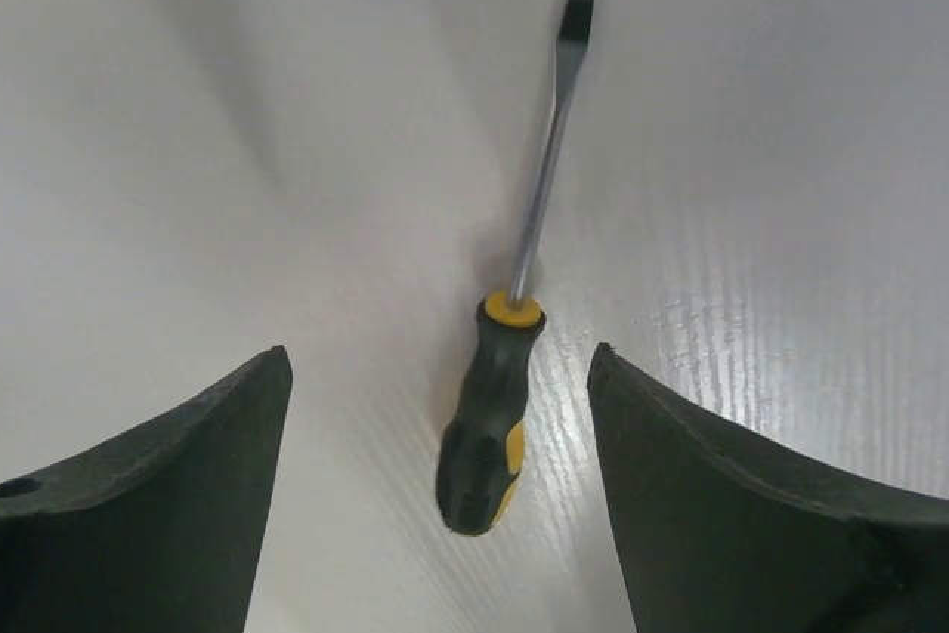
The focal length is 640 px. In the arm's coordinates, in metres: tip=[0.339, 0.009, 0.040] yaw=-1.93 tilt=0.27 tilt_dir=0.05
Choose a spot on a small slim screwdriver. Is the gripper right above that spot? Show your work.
Small slim screwdriver: pixel (481, 442)
Going straight down, the gripper lands at: (451, 287)
Gap right in the image ~ 0.011 m
Gap up in the image ~ -0.045 m
Image right, in the arm's axes = (cos(yaw), sin(yaw)) = (cos(-1.93), sin(-1.93)) = (-0.352, -0.936)
Image up, in the arm's axes = (-sin(yaw), cos(yaw)) = (0.936, -0.352)
Move = gap right * image right + gap up * image up = 0.011 * (-0.352, -0.936) + (-0.045) * (0.936, -0.352) = (-0.046, 0.006) m
Goal = tip + move = (0.339, 0.009) + (-0.046, 0.006) = (0.293, 0.015) m
Distance to move = sqrt((-0.046)**2 + 0.006**2) = 0.046 m
Lined up (within 0.02 m)? 0.046 >= 0.02, so no
